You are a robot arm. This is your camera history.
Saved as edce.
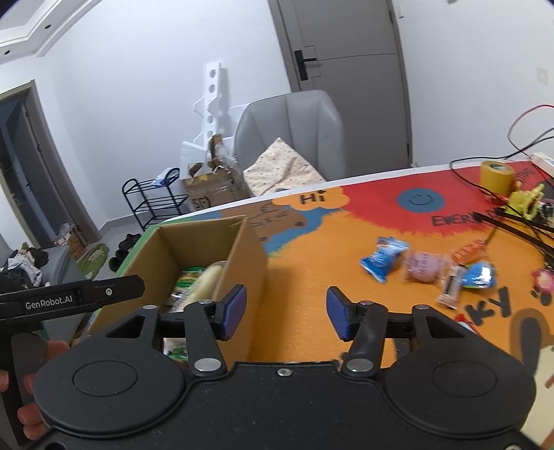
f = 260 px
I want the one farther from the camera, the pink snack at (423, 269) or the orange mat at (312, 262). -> orange mat
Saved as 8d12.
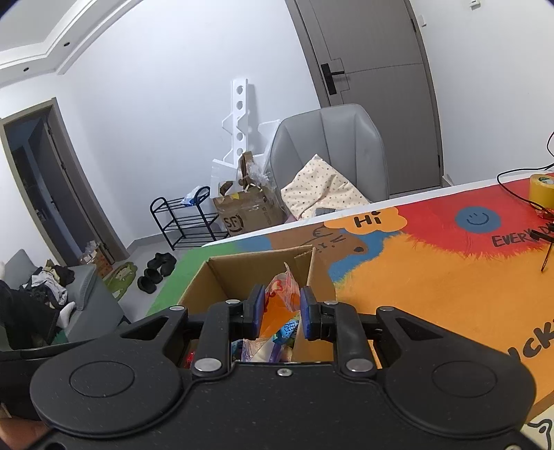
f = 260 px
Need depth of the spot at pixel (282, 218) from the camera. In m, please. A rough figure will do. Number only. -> 2.0
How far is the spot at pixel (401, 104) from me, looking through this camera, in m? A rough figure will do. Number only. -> 1.6
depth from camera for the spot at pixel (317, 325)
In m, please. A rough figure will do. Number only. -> 0.1
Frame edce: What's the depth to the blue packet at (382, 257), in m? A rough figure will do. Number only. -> 0.3
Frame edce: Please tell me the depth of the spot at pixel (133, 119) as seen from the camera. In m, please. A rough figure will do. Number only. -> 1.8
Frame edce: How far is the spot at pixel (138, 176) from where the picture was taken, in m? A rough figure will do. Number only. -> 2.2
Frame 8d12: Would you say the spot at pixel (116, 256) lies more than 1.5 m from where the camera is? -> yes
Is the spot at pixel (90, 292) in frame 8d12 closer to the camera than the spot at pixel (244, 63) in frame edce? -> yes
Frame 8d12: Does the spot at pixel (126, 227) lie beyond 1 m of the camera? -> yes
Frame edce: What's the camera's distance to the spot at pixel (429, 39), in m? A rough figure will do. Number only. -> 1.0
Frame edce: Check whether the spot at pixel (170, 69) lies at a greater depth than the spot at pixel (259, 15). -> yes
